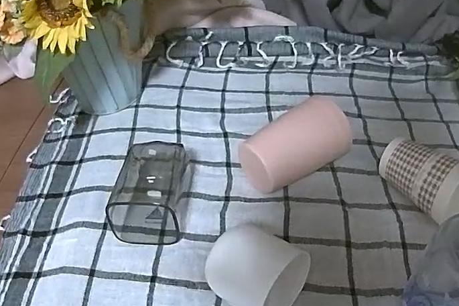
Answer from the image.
<question>Pushing a blind up over this picture from the bottom, which disappears first: the white cup at (258, 273) or the checked paper cup at (429, 179)? Format: JSON</question>
<answer>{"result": "the white cup"}</answer>
<question>With scissors working down from the picture's top, which of the pink cup at (295, 154) or the white cup at (258, 273) do they reach first? Format: JSON</question>
<answer>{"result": "the pink cup"}</answer>
<question>If a person looks straight into the lens, is the checked paper cup at (429, 179) on their right side relative to the pink cup at (295, 154)? Format: JSON</question>
<answer>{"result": "no"}</answer>
<question>Seen from the camera, does reaching the pink cup at (295, 154) from its left put the hand between the checked paper cup at (429, 179) and the pink cup at (295, 154)? Format: JSON</question>
<answer>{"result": "no"}</answer>
